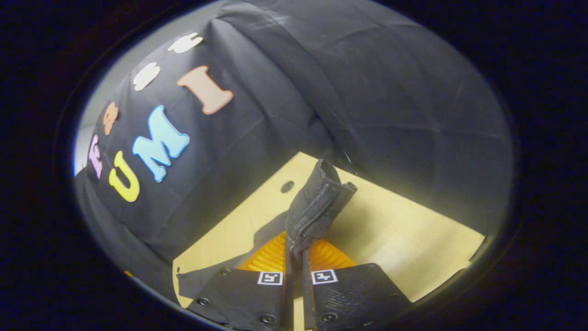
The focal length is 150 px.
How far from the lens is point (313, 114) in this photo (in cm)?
68.9

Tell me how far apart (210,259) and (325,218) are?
59.0 cm

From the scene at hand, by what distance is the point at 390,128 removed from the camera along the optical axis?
0.402 m

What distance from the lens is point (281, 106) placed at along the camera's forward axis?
2.090 ft

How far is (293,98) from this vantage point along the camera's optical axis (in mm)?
632

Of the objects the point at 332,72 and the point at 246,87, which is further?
the point at 246,87

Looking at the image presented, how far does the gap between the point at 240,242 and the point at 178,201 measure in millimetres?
504

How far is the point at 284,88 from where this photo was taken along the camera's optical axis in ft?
1.965

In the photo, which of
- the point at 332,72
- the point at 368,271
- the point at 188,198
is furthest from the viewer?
the point at 188,198

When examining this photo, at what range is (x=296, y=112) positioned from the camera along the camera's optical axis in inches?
26.24

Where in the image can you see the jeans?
(317,207)

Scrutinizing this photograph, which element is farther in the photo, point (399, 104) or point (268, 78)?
point (268, 78)

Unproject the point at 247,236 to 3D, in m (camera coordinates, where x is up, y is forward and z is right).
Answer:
(-0.212, 0.453, -0.141)

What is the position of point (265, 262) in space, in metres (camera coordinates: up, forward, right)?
(-0.065, 0.089, -0.017)

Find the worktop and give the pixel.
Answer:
[413,248]

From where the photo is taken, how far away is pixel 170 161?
1.860 feet

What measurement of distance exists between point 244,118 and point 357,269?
0.714 m

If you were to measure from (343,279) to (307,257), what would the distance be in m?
0.039

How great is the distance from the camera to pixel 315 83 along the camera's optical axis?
0.481m
